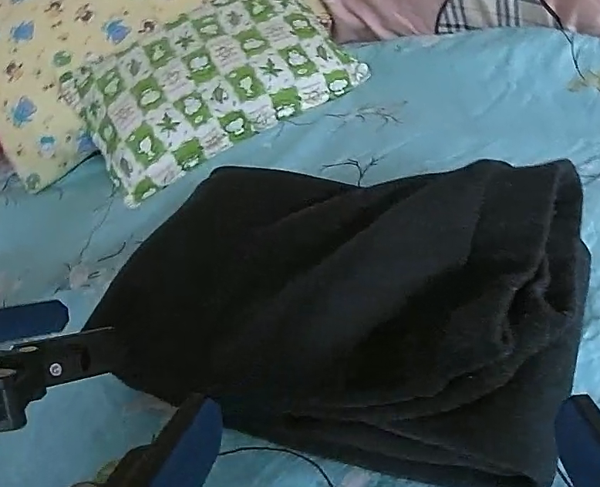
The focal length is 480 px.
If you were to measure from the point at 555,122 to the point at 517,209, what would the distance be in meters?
0.249

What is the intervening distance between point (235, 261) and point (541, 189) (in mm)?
149

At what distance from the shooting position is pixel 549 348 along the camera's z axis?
15.4cm

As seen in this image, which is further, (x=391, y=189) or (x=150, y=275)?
(x=150, y=275)

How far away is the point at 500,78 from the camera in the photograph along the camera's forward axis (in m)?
0.438

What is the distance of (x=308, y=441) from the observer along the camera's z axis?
201mm

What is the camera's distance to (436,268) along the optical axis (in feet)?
0.603

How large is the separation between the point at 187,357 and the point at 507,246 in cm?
15.2

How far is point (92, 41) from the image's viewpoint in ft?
1.871

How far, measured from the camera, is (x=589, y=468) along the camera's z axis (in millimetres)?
76

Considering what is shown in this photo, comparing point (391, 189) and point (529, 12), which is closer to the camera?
point (391, 189)

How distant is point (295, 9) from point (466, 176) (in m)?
0.500

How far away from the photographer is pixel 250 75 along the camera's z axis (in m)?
0.557

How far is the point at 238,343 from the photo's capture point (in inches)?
7.95

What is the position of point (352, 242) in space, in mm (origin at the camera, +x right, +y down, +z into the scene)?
(22, -1, 200)

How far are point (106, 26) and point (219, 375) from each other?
57.2 cm

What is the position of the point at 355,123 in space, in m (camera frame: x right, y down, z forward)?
(0.056, -0.128, 0.493)

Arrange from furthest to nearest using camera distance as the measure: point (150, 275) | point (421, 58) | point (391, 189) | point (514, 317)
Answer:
point (421, 58)
point (150, 275)
point (391, 189)
point (514, 317)

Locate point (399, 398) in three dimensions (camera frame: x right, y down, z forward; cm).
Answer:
(3.5, 5.7, 16.5)

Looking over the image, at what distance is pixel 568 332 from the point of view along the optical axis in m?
0.159

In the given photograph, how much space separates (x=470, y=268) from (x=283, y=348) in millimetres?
81

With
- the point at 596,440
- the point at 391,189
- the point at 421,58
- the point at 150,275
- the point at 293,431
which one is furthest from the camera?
the point at 421,58

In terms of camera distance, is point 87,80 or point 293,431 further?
point 87,80
